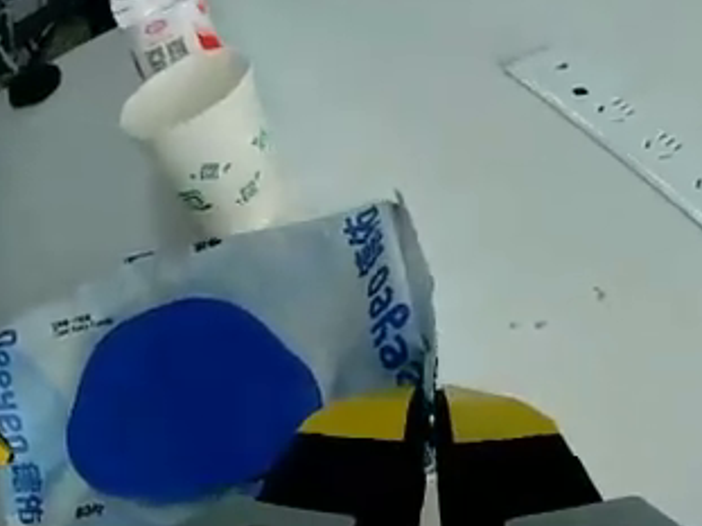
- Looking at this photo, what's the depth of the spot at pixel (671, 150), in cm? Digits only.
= 24.0
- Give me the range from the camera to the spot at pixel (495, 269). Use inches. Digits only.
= 8.8
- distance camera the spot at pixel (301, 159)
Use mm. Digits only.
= 304
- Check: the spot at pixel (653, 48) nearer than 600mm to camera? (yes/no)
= Yes.
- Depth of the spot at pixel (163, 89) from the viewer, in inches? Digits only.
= 9.3
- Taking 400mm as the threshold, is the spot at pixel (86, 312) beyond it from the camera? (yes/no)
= No.
